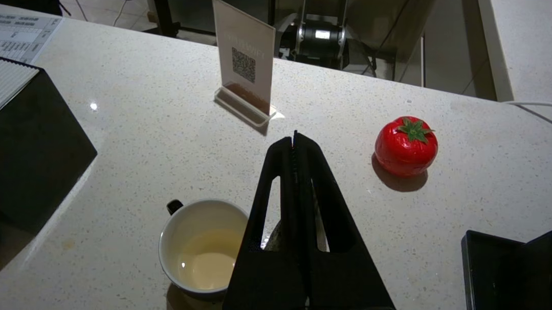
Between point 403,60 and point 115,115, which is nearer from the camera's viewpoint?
point 115,115

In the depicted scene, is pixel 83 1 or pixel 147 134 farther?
pixel 83 1

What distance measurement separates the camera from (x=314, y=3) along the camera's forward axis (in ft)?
5.12

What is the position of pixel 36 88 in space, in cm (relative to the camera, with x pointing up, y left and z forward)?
(7.1, 25.3, 33.8)

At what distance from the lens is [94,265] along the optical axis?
378 mm

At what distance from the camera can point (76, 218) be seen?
0.41 m

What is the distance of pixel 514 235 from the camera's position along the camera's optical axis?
42.1cm

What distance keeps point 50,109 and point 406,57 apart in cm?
152.5

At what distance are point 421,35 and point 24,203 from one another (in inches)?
55.78

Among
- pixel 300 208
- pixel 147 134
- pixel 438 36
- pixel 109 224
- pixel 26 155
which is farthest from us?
pixel 438 36

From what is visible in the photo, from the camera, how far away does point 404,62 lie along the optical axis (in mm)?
1559

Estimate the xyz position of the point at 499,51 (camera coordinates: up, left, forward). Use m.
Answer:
(0.202, -0.436, 0.653)

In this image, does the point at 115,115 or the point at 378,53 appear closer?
the point at 115,115

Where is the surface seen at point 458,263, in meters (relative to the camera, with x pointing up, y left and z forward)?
(-0.131, -0.219, 0.397)

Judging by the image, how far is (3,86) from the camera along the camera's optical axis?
1.065 ft

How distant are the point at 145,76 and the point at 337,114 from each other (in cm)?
33.0

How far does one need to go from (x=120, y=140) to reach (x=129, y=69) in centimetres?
15.6

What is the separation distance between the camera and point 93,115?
19.87 inches

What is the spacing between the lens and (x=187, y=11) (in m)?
1.75

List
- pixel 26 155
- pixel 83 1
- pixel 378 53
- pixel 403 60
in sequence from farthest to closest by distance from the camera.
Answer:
pixel 83 1 > pixel 378 53 > pixel 403 60 > pixel 26 155

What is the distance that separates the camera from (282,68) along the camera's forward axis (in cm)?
58.5

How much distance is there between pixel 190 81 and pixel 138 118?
10.8 cm

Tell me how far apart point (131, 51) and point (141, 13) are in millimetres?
1757
